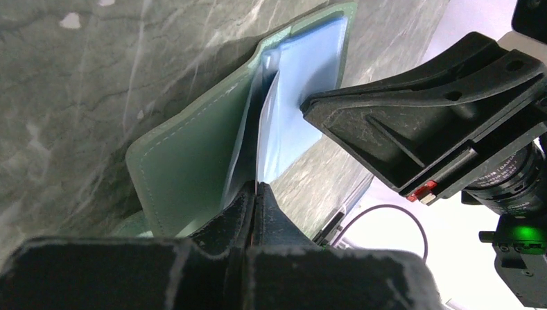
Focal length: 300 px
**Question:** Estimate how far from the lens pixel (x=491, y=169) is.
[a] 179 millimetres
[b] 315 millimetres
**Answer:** [a] 179 millimetres

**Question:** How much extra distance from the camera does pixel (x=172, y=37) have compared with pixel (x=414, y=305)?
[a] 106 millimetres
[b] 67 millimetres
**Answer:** [b] 67 millimetres

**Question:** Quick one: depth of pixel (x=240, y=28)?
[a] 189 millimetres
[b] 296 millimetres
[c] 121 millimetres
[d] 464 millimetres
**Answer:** [c] 121 millimetres

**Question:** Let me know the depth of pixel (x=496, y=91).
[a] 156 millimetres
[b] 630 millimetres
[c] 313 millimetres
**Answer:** [a] 156 millimetres

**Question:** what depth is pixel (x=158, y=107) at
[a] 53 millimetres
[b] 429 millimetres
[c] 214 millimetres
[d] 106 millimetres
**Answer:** [d] 106 millimetres

